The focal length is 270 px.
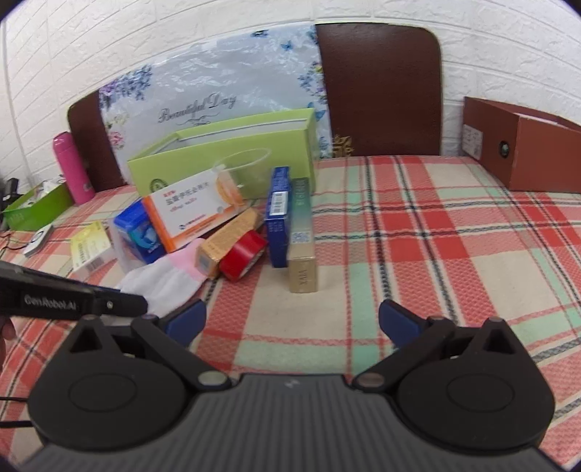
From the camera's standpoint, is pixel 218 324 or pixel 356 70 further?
pixel 356 70

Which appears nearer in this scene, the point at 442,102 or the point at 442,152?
the point at 442,102

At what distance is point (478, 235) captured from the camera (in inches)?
9.47

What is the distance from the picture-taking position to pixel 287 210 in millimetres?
236

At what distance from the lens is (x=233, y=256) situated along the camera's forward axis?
8.67 inches

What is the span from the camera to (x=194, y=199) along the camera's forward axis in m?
0.29

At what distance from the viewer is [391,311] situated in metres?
0.12

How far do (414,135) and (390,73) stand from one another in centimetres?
11.9

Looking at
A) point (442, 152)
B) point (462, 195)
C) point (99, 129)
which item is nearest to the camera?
point (462, 195)

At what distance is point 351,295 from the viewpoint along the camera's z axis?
0.21m

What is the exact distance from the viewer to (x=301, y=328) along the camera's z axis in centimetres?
19.3

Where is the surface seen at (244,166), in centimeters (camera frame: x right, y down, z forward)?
(-5.4, -7.9, 30.5)

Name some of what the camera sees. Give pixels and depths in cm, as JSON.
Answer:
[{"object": "gold box", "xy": [301, 251], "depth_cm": 21.1}]

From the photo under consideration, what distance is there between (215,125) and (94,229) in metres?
0.28

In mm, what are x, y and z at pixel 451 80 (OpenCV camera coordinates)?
(293, -282, 369)

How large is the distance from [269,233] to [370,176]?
0.689 feet

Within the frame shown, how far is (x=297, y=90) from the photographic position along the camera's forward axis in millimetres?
412

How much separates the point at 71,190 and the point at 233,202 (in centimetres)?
54.2
